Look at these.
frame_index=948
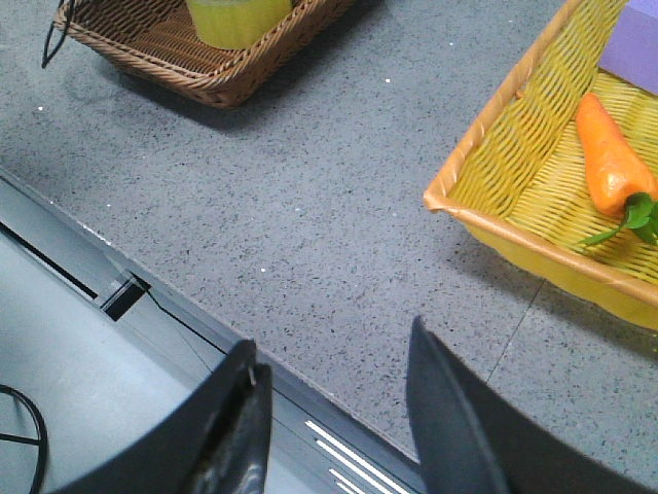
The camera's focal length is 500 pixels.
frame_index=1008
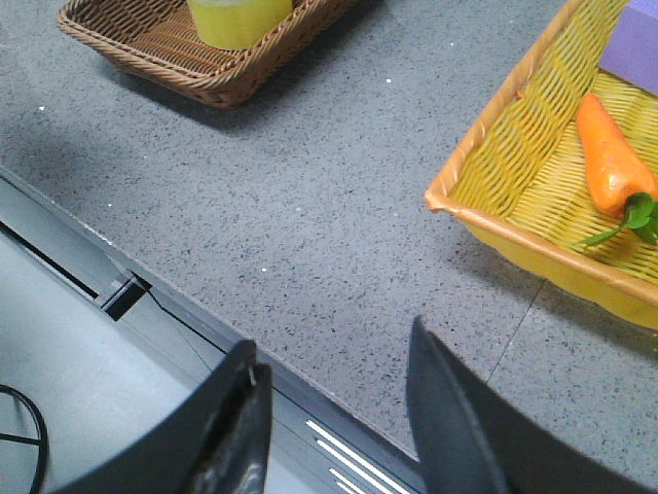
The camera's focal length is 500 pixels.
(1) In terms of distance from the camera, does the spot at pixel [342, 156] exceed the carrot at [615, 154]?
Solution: yes
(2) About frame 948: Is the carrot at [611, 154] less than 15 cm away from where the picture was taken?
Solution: no
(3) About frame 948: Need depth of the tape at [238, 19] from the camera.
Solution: 50.7 cm
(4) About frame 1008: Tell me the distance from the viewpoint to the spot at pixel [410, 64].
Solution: 51.7 cm
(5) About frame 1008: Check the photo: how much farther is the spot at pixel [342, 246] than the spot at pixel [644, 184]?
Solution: 6.4 cm
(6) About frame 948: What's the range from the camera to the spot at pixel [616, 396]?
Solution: 30.5 cm
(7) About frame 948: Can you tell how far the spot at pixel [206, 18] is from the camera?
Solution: 51.6 cm
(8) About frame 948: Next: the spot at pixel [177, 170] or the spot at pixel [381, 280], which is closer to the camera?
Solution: the spot at pixel [381, 280]
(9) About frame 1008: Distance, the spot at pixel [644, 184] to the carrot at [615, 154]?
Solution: 3.4 cm
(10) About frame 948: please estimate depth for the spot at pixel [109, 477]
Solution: 6.5 cm
